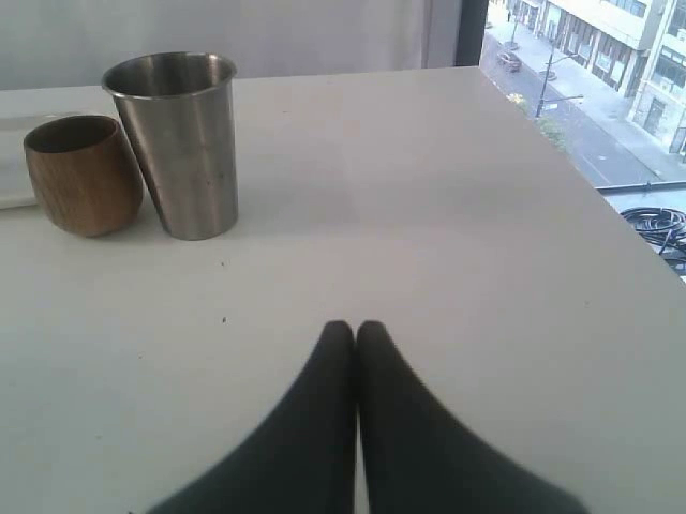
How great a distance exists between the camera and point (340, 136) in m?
0.58

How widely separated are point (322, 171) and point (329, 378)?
431mm

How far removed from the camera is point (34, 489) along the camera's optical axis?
0.25 m

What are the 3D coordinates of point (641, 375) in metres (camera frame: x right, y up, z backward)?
(0.177, -0.084, -0.315)

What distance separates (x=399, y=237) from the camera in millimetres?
426

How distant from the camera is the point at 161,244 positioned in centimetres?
41.1

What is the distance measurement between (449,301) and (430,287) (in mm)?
18

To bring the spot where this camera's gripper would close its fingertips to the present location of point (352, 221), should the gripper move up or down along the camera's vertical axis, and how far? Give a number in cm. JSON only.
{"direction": "up", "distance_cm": 4.4}

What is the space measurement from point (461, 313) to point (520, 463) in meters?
0.11

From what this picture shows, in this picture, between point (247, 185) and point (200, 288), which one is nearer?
point (200, 288)

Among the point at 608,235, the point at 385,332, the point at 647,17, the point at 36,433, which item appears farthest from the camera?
the point at 647,17

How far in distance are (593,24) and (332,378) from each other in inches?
90.87

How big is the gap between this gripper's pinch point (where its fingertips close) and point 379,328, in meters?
0.22

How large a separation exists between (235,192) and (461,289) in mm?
193

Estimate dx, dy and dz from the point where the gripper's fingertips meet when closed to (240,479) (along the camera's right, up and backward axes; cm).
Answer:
(-1.3, 0.6, 6.0)

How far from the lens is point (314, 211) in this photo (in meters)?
0.46

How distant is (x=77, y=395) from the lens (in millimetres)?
296

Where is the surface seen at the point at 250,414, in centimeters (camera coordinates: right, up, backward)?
(-5.0, -9.8, -28.7)

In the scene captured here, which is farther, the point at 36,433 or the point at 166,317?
the point at 166,317

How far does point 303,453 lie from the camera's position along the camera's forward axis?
0.07m

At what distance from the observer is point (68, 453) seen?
26.7 cm

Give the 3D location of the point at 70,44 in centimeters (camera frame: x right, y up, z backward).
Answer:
(-36.2, 25.3, -71.2)

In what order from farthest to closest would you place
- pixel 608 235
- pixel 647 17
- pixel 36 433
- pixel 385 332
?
pixel 647 17 → pixel 608 235 → pixel 385 332 → pixel 36 433

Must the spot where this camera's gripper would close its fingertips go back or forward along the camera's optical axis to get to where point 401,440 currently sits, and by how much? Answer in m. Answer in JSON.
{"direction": "back", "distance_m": 0.048}

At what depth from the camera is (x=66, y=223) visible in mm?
401

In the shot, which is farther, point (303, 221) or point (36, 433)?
point (303, 221)

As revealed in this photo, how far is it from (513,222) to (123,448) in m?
0.33
